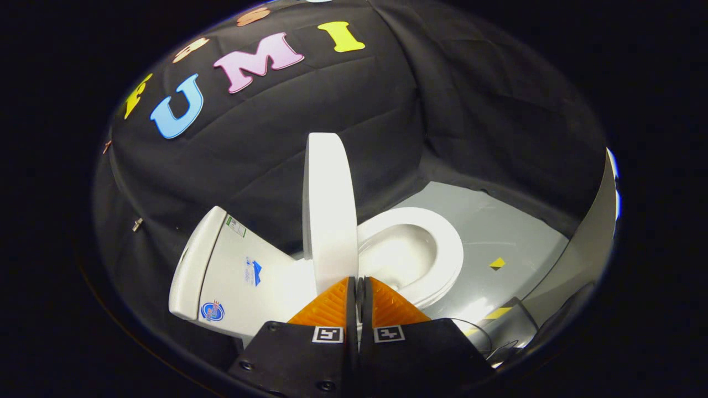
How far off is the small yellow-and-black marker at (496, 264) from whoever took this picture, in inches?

22.0 inches.

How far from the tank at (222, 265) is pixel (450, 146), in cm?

114.2 centimeters.

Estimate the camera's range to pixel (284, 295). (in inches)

14.0 inches.

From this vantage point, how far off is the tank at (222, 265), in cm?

26.5 centimeters.

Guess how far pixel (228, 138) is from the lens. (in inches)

21.3 inches.

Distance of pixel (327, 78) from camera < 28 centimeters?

No.

